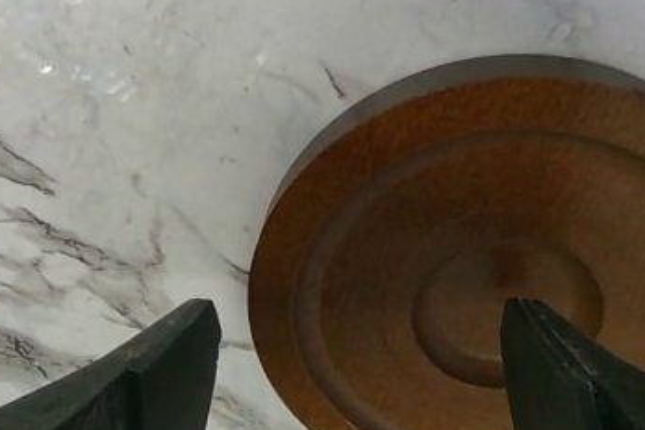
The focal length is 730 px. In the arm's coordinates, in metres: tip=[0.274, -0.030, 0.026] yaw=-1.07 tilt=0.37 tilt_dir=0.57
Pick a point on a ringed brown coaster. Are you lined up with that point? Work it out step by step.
Ringed brown coaster: at (490, 180)
Going straight down, the gripper lands at: (360, 296)
Gap right in the picture: about 0.025 m
Gap up in the picture: about 0.027 m
Picture right, in the arm's axes = (cos(yaw), sin(yaw)) = (cos(-1.07), sin(-1.07)) = (0.480, -0.877)
Picture up, in the arm's axes = (-sin(yaw), cos(yaw)) = (0.877, 0.480)
Move = gap right * picture right + gap up * picture up = 0.025 * (0.480, -0.877) + 0.027 * (0.877, 0.480) = (0.036, -0.009) m
Target = tip + move = (0.274, -0.030) + (0.036, -0.009) = (0.310, -0.039) m
Distance to move = sqrt(0.036^2 + (-0.009)^2) = 0.037 m
Lined up (within 0.02 m)? 0.037 >= 0.02, so no
